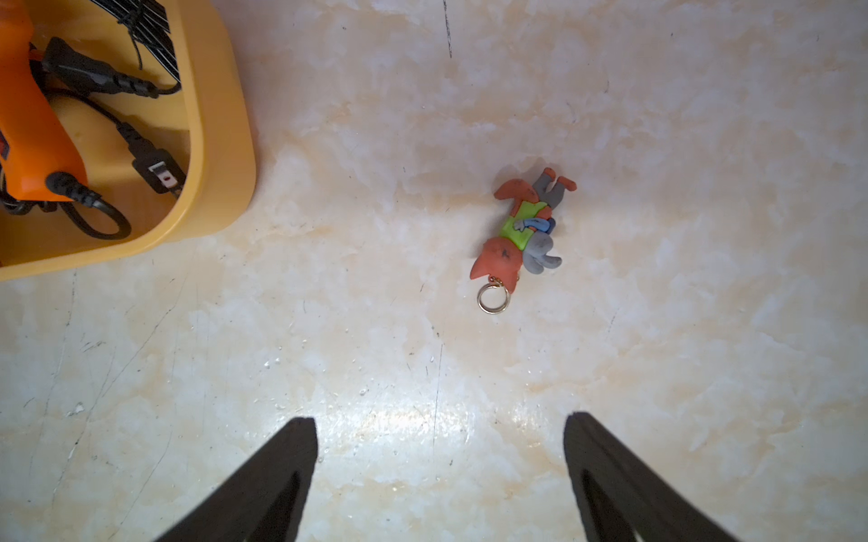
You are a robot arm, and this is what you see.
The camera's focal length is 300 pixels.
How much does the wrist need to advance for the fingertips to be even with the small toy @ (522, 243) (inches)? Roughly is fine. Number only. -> 4
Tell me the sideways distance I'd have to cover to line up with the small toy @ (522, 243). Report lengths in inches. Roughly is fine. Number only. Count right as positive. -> 2
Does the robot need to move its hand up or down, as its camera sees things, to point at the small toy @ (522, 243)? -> up
